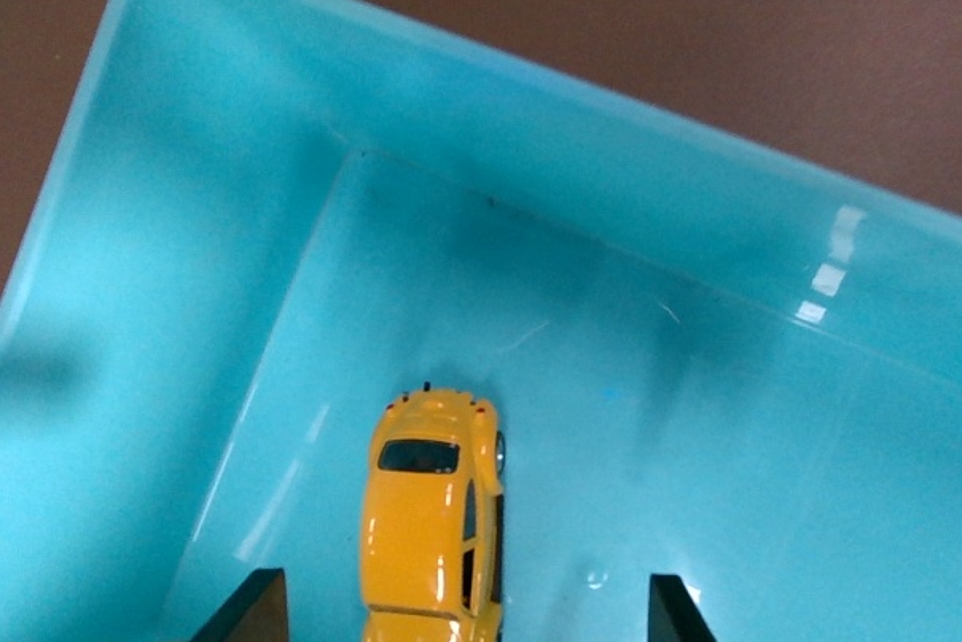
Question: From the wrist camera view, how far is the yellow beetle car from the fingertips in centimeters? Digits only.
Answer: 3.4

